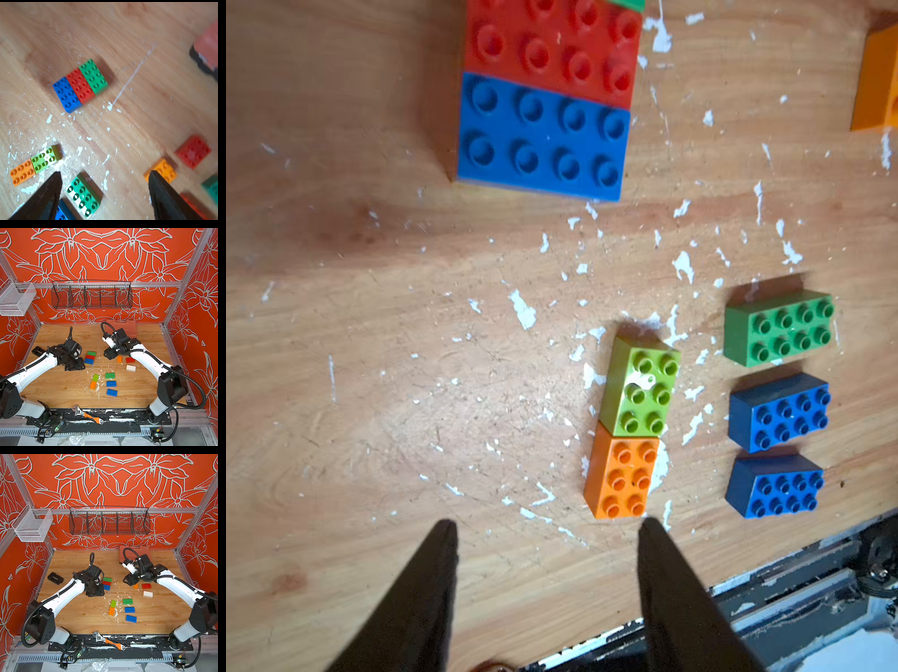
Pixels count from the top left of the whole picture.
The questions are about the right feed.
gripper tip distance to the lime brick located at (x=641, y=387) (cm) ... 12
